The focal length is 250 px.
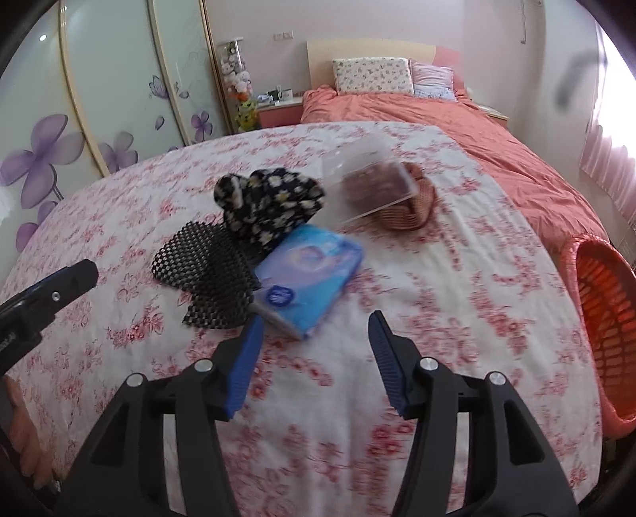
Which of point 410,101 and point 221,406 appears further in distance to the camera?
point 410,101

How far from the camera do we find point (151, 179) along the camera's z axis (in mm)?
342

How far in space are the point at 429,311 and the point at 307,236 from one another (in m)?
0.10

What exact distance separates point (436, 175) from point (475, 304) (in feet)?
0.57

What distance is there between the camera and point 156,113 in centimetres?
109.0

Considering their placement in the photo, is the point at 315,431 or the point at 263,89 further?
the point at 263,89

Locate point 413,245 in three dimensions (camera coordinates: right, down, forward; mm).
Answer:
(76, -11, 182)

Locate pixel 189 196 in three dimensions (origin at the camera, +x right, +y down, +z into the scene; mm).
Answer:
(-160, -80, 271)

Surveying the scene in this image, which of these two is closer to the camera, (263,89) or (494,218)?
(494,218)

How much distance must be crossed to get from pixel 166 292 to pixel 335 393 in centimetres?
15.1

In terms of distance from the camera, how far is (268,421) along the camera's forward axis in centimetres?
10.8

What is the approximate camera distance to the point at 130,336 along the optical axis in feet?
0.48

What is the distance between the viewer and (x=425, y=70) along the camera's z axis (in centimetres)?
151.9

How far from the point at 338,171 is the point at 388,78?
206.7 centimetres

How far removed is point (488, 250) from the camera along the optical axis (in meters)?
0.17

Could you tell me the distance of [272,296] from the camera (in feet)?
0.46

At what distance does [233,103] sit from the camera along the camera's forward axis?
6.182 feet

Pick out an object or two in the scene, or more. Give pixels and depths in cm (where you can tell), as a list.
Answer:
- floral-clothed table (456, 286): 15.2 cm
- small woven basket (413, 207): 17.2 cm
- blue tissue pack (310, 274): 14.8 cm
- black flowered cloth (270, 203): 16.1 cm
- clear plastic box (369, 183)
- orange trash basket (604, 318)
